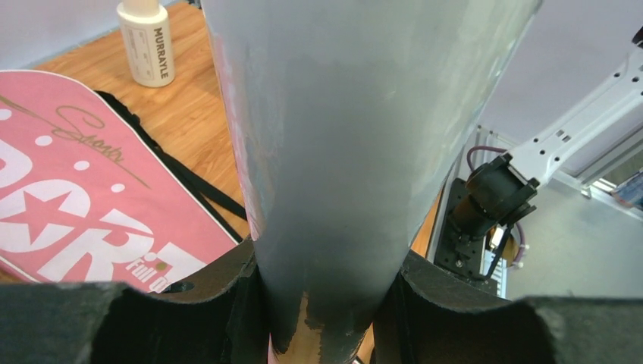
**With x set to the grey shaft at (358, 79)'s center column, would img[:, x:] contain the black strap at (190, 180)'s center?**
No.

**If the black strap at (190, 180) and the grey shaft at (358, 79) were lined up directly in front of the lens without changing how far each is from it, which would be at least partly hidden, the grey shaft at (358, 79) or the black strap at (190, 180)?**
The black strap.

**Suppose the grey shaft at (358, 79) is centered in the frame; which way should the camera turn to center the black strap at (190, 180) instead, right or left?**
Left.

